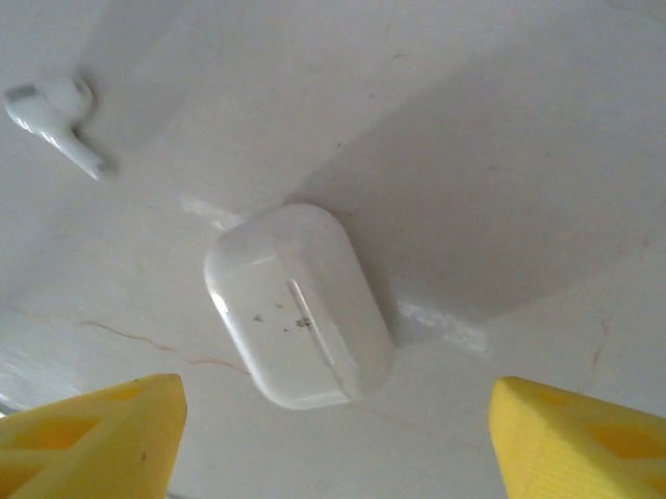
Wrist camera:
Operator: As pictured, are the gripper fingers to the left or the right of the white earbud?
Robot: Right.
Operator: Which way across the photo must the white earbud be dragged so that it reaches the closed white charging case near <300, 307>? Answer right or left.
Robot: Right.
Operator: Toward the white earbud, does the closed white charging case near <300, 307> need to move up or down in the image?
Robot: Up.
